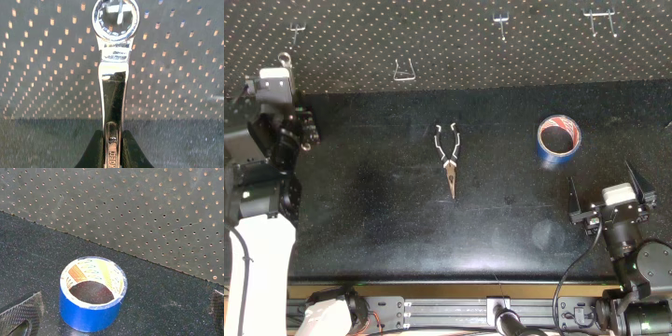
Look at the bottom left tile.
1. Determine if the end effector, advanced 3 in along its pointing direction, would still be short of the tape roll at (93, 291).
Yes
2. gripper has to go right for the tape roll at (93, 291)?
No
